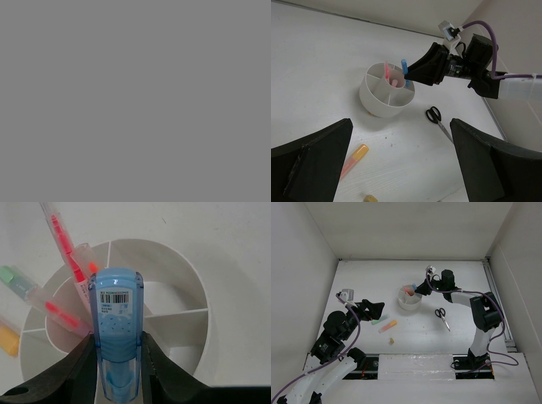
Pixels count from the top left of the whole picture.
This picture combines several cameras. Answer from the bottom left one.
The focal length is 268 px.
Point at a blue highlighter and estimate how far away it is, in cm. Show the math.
Location: (117, 324)
Endpoints: (94, 335), (141, 335)
Span in pixels = 141 - 94 = 47 px
Actual span ~ 2.4 cm
Depth = focal length * actual span / span in pixels = 268 * 2.4 / 47 = 13.7 cm
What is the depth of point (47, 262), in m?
0.384
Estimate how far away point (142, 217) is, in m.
0.350
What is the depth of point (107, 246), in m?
0.220
